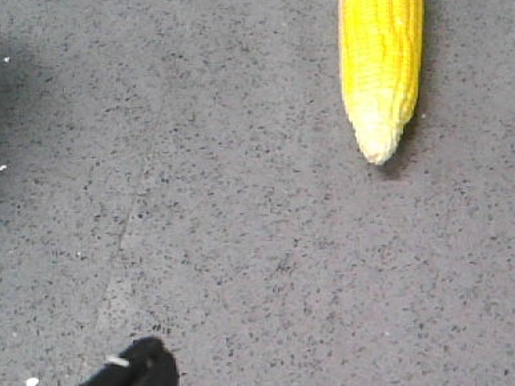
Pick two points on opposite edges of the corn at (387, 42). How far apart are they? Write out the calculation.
True size ~ 4.5 cm
Endpoints: (340, 42), (421, 42)
Size in pixels = 421 - 340 = 81 px
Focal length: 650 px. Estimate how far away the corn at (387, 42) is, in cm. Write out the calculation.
Distance = focal length * true size / size in pixels = 650 * 4.5 / 81 = 36.1 cm
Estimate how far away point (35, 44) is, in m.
0.424
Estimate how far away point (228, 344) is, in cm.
29.6
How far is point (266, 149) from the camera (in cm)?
36.4
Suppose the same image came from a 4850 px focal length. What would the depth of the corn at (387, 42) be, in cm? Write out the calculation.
Distance = focal length * true size / size in pixels = 4850 * 4.5 / 81 = 269.4 cm
